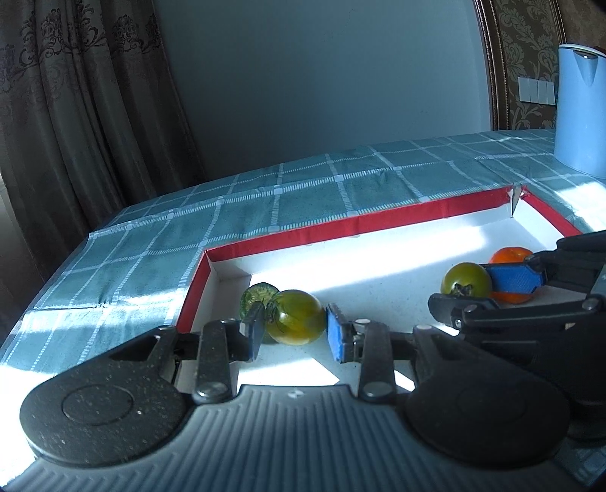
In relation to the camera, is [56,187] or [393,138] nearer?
[56,187]

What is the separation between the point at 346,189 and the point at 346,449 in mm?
349

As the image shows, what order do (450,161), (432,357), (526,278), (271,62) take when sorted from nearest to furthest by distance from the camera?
(432,357) < (526,278) < (450,161) < (271,62)

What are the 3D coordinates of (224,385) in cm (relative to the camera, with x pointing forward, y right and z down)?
(6.2, -1.8, 3.6)

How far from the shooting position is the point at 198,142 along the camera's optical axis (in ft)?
3.800

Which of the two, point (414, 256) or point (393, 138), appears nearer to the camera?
point (414, 256)

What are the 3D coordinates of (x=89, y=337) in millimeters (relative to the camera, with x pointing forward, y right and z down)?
(215, -207, 97)

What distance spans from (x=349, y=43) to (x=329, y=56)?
9.1cm

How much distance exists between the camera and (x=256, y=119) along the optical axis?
1055 mm

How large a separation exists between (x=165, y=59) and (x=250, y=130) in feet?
1.706

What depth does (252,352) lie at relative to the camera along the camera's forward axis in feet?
0.348

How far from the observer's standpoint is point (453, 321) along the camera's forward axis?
0.431 ft

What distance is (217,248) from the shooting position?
0.783ft

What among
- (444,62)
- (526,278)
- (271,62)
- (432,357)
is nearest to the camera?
(432,357)

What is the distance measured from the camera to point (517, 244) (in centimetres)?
20.0

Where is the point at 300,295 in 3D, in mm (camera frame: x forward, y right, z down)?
(150, 3, 30)

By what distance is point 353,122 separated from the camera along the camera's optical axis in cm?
98.3

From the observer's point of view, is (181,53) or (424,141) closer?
(424,141)

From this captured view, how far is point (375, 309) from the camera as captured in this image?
0.187 metres

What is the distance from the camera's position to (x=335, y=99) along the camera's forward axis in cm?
95.1

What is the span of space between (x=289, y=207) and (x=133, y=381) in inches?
12.35

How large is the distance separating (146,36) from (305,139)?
2.792 ft

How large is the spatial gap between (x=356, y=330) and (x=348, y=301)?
9.6cm
